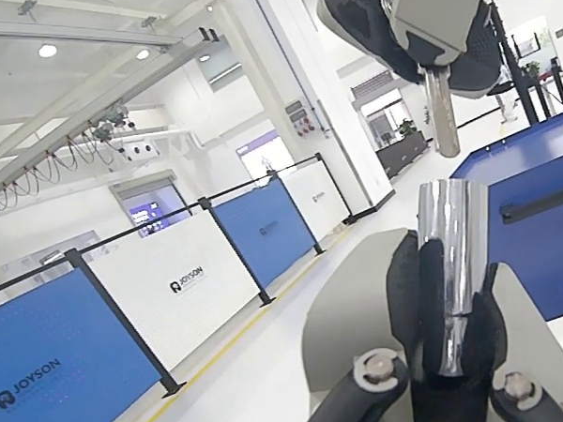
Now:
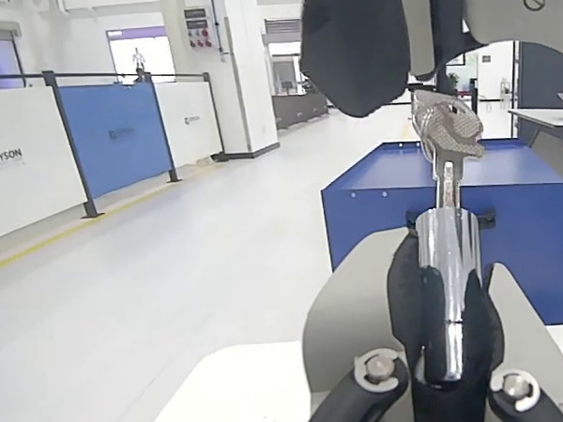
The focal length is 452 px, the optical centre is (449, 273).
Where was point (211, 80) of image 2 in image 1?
[323, 157]
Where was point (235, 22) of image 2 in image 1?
[326, 101]
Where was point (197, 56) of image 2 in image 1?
[306, 142]
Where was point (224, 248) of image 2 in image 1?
hidden
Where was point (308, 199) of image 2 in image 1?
hidden
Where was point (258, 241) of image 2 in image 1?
hidden
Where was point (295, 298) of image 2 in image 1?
hidden
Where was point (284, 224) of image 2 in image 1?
hidden
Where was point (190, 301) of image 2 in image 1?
hidden
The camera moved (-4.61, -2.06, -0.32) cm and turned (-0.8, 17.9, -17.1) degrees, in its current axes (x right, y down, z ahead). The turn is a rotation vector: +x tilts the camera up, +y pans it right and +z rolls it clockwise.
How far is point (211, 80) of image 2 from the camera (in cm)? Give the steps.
In image 1: (323, 157)
Lens distortion: too large to triangulate
Depth ≈ 543.7 cm
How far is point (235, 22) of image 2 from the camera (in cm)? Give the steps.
In image 1: (326, 101)
Lens distortion: too large to triangulate
Depth ≈ 499.2 cm
